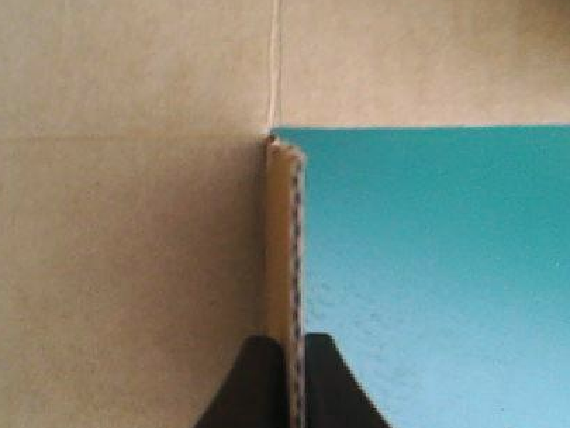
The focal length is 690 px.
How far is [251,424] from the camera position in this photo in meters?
0.089

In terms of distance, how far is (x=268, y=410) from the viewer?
93 millimetres

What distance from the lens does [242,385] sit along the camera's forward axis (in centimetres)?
9.9

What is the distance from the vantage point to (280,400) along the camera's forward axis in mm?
99

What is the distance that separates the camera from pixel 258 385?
0.324 ft

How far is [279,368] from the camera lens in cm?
10.5

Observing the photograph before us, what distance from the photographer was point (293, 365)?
10.3cm
